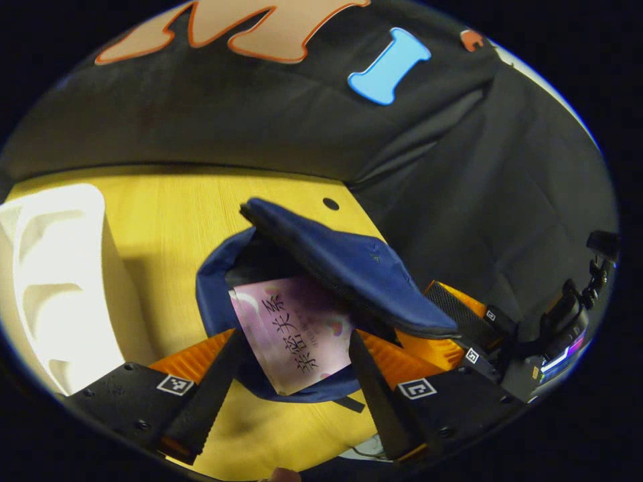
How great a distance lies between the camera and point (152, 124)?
23.5 cm

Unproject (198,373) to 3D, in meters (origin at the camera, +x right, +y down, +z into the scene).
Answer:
(-0.057, 0.073, 0.071)

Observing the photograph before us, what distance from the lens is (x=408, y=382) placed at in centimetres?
6.7

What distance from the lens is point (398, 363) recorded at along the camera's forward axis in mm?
92

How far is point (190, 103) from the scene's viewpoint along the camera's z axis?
23.9 cm

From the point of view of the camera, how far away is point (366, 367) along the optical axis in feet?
0.318

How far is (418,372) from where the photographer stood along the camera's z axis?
0.261 ft

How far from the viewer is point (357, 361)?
117 mm

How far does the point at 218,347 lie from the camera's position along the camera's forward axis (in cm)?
10.4

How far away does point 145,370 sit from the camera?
0.174 ft
